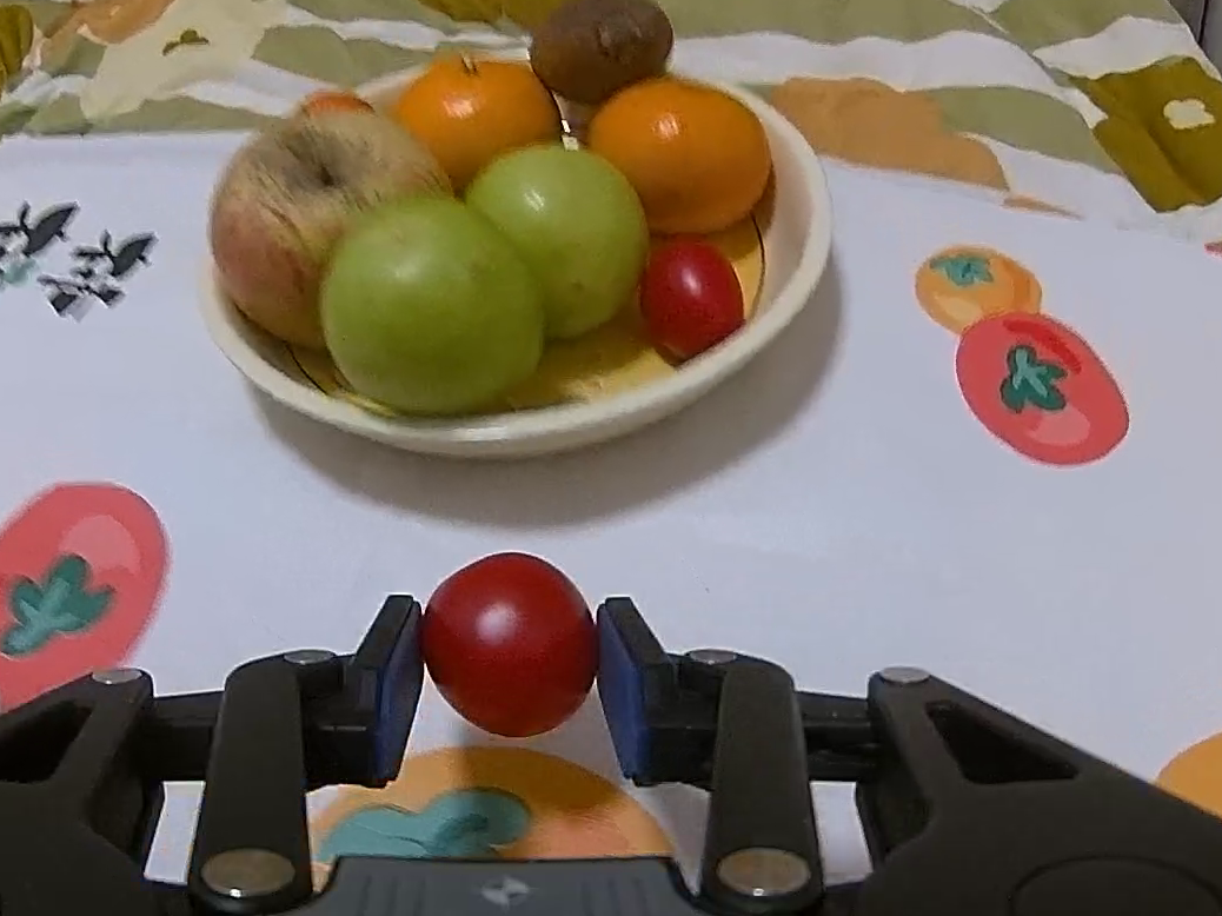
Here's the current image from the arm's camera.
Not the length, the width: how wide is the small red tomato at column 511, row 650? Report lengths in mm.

27 mm

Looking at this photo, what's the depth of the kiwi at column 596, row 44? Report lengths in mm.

263 mm

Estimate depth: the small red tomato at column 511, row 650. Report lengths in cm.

13.0 cm

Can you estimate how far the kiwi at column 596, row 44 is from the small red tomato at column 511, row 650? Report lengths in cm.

20.5 cm

